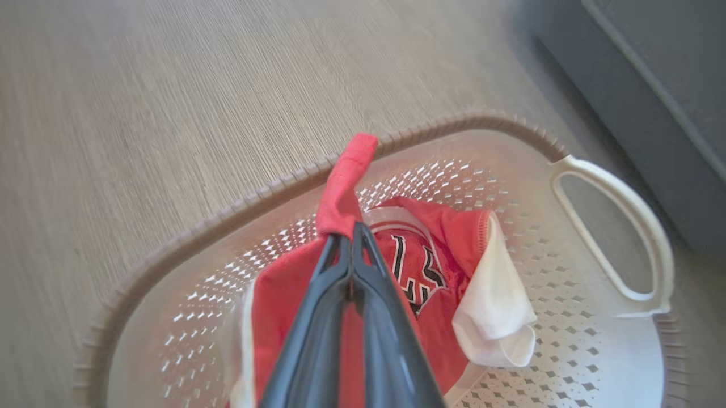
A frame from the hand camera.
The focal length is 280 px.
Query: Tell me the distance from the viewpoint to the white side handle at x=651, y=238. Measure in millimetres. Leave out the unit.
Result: 153
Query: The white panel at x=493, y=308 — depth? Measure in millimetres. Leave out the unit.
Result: 184
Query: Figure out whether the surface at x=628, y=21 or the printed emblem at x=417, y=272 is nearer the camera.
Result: printed emblem at x=417, y=272
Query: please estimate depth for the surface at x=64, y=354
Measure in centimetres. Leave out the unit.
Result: 22
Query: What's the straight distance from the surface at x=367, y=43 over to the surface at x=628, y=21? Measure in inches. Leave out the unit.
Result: 12
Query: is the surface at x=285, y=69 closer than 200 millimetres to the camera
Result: No
